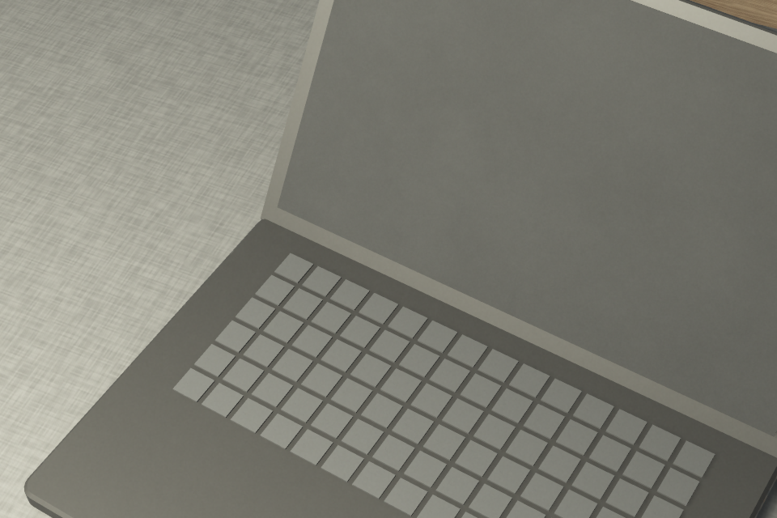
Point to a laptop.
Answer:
(477, 284)

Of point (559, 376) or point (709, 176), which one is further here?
point (559, 376)

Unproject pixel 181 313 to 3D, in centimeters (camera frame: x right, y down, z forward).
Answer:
(-11.5, 3.0, 82.1)

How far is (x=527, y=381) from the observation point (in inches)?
30.90

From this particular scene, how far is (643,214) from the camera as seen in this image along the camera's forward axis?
760 mm

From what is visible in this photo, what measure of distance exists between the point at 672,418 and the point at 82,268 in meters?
0.348

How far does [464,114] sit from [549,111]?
4.9 cm

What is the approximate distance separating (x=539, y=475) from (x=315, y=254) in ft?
0.628

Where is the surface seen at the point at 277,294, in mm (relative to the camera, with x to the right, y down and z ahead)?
(-62, 20, 827)

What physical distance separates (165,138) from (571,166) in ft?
0.931

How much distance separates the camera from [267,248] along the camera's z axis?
0.851 m

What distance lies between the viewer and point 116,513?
0.740 m

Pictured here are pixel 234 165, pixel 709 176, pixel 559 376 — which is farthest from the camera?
pixel 234 165

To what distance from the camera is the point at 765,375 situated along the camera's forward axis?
746mm

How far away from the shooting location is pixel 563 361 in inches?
31.27

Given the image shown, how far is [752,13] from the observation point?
7.558ft

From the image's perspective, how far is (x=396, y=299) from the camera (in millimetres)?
824

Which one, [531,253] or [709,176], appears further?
[531,253]
